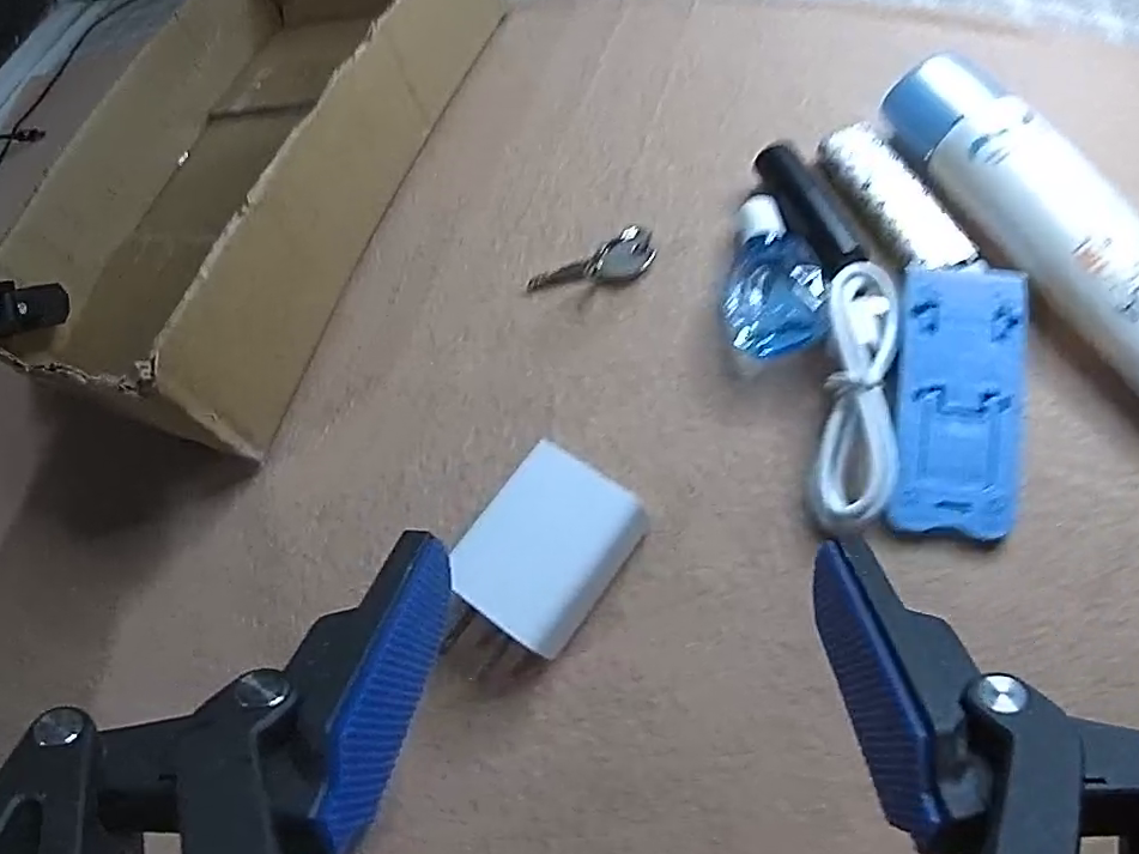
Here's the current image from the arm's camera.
Input: If I exchange the positions of the key at pixel (603, 265) and the white bottle at pixel (1058, 229), which way does the white bottle at pixel (1058, 229) travel in this photo, left or right?
1: left 2: right
Output: 1
Input: Turning the picture 90 degrees anticlockwise into portrait, which half would hold the black tube, the top or bottom?
1: top 2: bottom
Output: 1
Input: If the image were mistakenly rotated a full 360 degrees, which side of centre would the black tube land on, left or right?
1: right 2: left
Output: 1
Input: Is it accurate to tell a viewer of this photo that the blue bottle at pixel (764, 301) sits on the right side of the white charger?
1: no 2: yes
Output: 2
